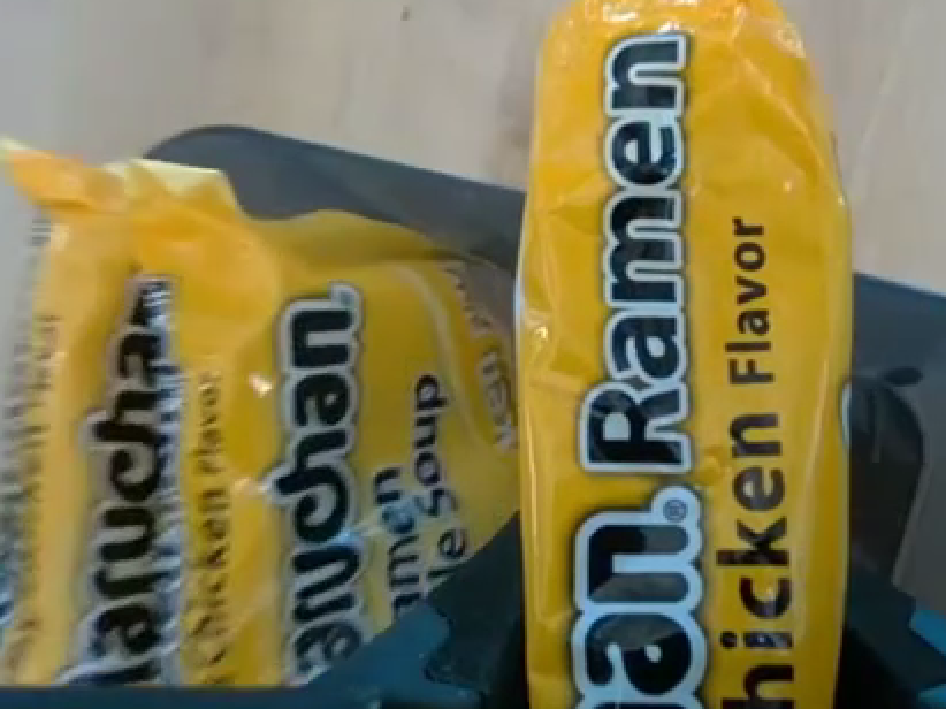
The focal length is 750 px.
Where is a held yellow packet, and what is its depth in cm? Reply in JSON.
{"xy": [684, 399], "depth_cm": 6.6}
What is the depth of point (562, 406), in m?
0.07
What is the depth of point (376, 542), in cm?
12.6
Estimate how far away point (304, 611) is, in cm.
11.7
